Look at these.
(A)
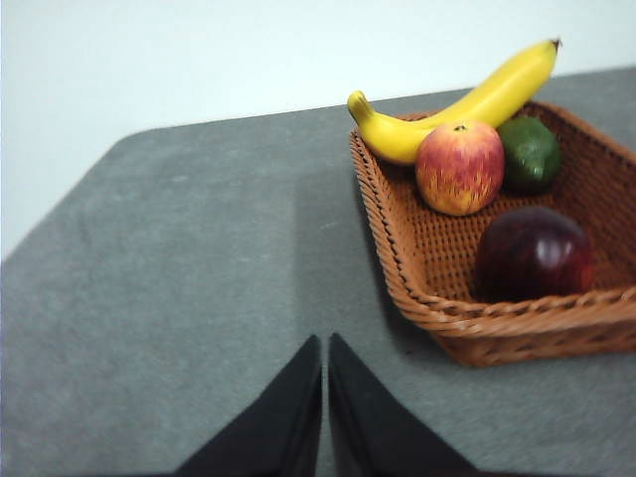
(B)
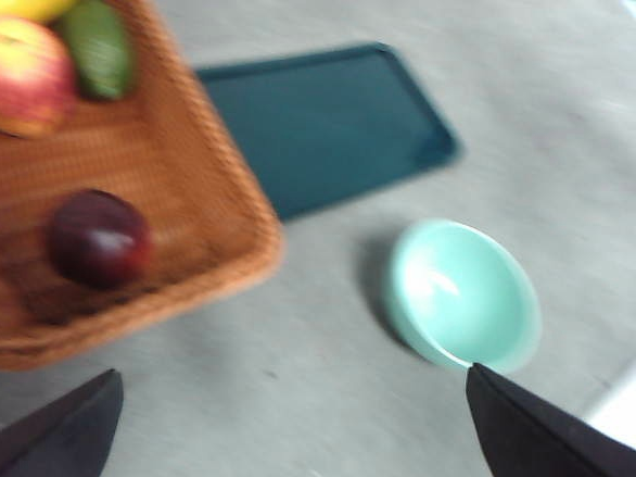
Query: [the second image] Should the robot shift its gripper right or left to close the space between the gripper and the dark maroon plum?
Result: left
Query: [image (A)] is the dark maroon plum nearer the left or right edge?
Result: right
